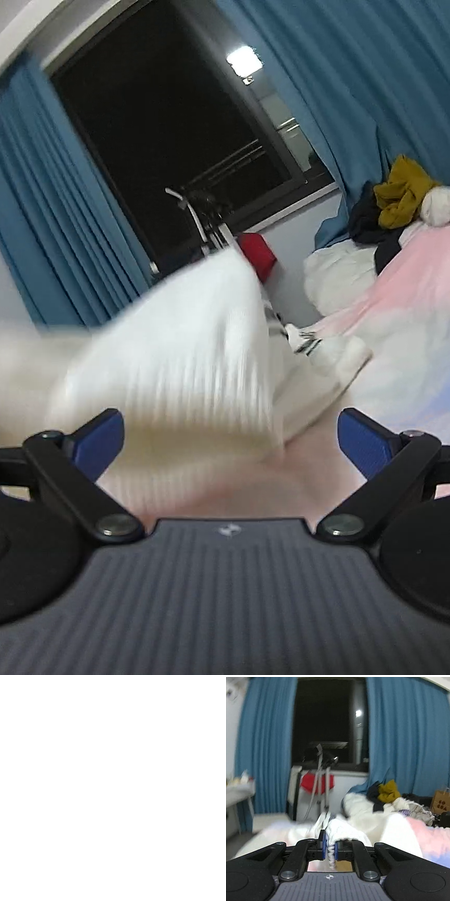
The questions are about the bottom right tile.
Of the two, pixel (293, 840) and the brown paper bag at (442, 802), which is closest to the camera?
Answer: pixel (293, 840)
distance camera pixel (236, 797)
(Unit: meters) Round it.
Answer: 1.26 m
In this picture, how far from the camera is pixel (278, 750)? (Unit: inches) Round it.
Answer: 67 in
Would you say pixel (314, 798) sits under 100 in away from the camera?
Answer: yep
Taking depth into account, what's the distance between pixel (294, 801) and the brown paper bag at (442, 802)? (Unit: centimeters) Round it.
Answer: 178 cm
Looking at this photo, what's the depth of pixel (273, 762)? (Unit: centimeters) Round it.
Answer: 170 cm
